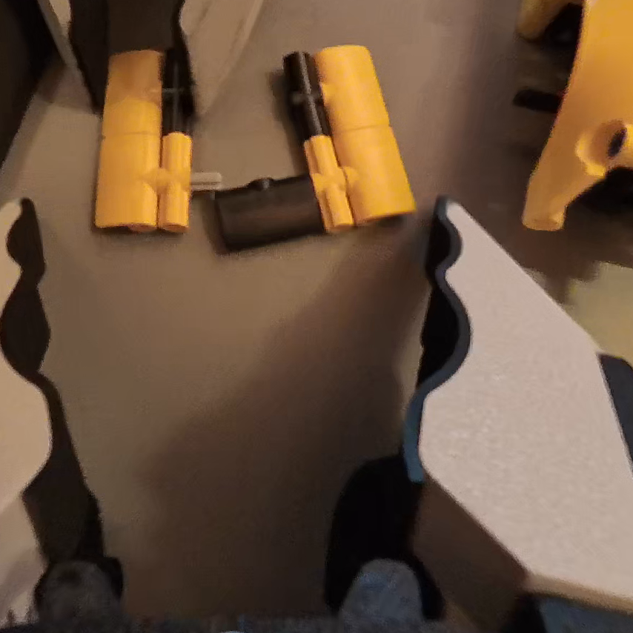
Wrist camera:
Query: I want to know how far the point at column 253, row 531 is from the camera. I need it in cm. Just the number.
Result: 13.8
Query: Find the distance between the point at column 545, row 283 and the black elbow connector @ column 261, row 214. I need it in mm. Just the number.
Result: 72
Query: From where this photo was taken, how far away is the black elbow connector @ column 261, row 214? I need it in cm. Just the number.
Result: 14.4
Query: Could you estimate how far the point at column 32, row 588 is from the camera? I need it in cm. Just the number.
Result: 7.1
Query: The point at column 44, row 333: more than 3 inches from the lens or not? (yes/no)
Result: Yes
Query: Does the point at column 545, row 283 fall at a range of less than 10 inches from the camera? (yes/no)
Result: Yes
